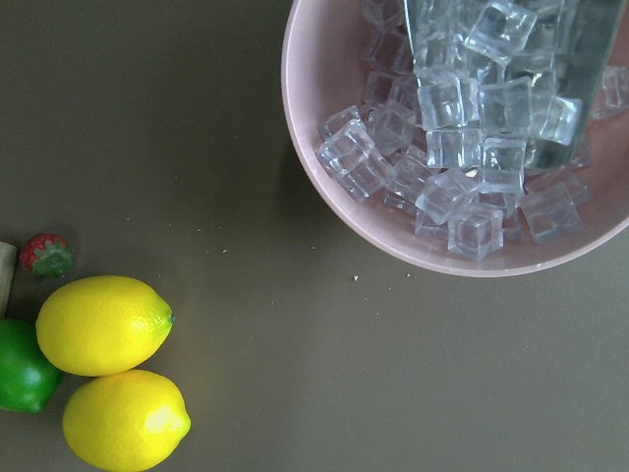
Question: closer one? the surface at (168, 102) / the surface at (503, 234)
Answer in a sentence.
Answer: Out of the surface at (168, 102) and the surface at (503, 234), closest to the camera is the surface at (503, 234).

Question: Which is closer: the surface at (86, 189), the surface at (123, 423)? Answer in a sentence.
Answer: Checking the surface at (86, 189) against the surface at (123, 423), the one with less depth is the surface at (123, 423).

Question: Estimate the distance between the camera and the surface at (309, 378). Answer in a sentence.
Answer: The range from the camera to the surface at (309, 378) is 0.341m.

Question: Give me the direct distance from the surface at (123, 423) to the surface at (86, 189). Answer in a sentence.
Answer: The estimated distance from the surface at (86, 189) to the surface at (123, 423) is 0.172m.

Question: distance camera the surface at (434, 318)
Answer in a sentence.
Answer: In camera coordinates, the surface at (434, 318) has a depth of 0.328m.

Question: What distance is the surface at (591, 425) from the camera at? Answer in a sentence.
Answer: Seen from the camera, the surface at (591, 425) lies at a depth of 0.323m.

